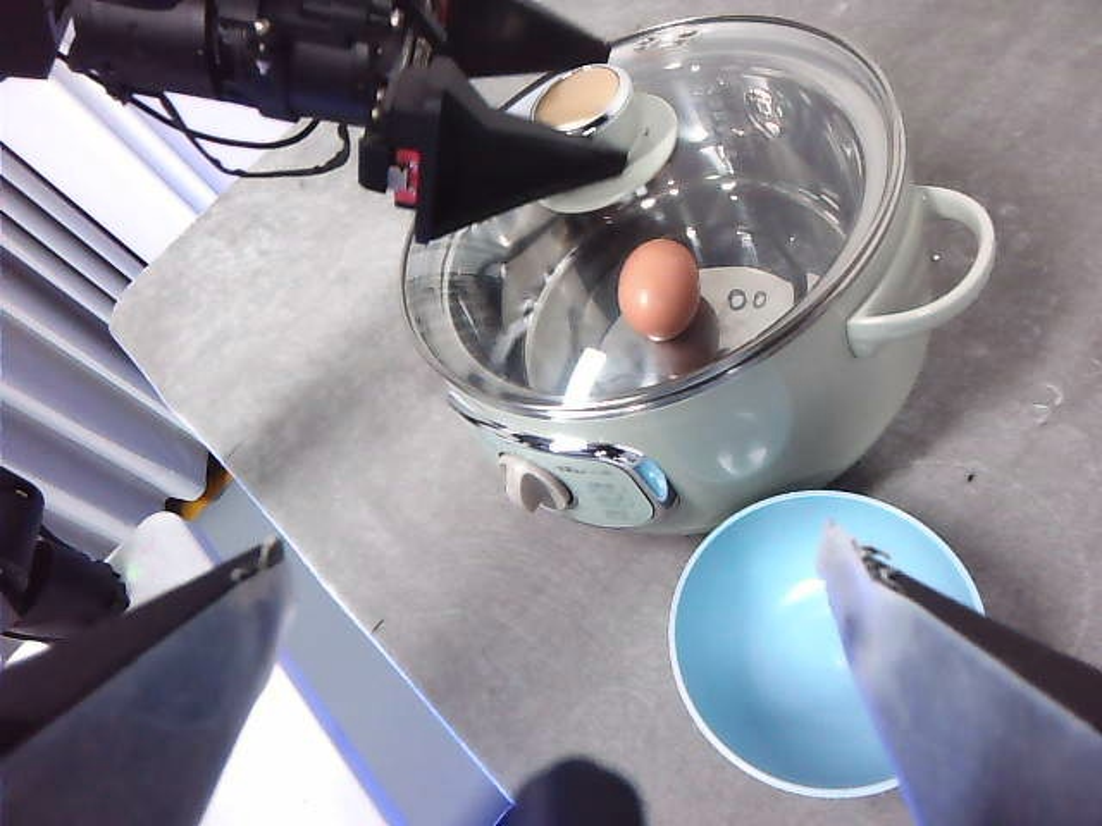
Which object lies further away from the lens, the brown egg or the steamer?
brown egg
I need the width of the brown egg. Measure in cm. Roughly is fine.
4
What's the distance to the plate from the camera position in cm? Roughly is fine.
35
